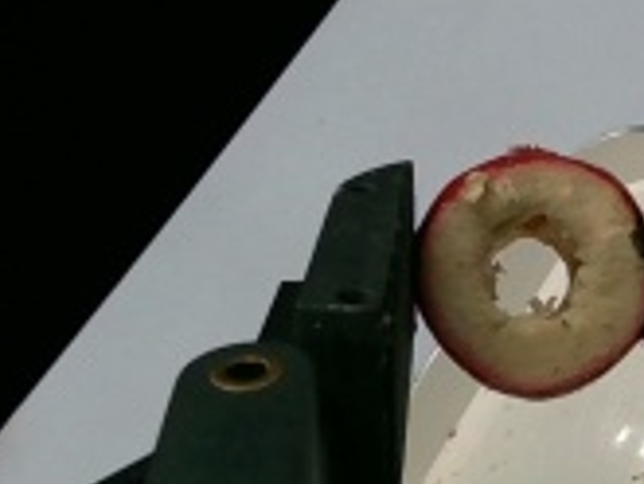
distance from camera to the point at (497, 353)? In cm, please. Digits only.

8

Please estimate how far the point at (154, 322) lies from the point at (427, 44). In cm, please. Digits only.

21

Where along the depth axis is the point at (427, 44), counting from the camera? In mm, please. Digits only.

444

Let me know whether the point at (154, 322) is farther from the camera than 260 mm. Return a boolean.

True

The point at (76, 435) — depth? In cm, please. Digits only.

47

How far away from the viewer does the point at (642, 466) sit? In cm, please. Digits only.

20

